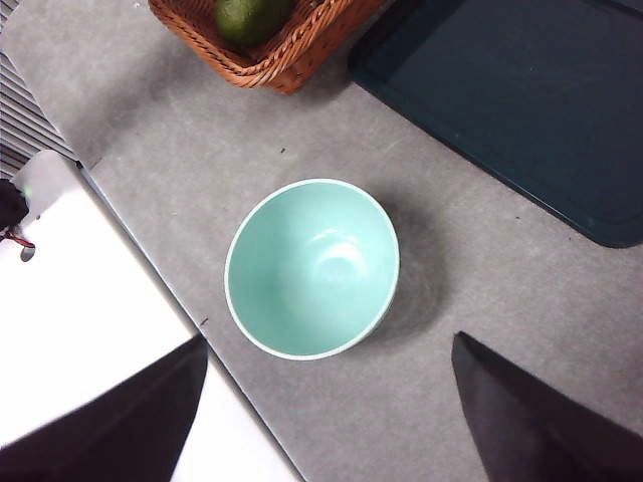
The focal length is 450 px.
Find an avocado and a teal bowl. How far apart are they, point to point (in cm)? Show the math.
Avocado: at (250, 18), depth ≈ 41.4 cm
Teal bowl: at (312, 267), depth ≈ 35.2 cm
Difference in the image plane ≈ 23.1 cm
Depth difference = 41.4 - 35.2 = 6.2 cm
Straight-line distance = sqrt(difference in the image plane^2 + depth difference^2) = sqrt(23.1^2 + 6.2^2) = 23.9 cm
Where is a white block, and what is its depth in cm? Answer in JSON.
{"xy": [90, 290], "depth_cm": 42.0}
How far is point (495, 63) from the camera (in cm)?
35.3
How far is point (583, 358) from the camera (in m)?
0.28
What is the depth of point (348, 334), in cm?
30.7
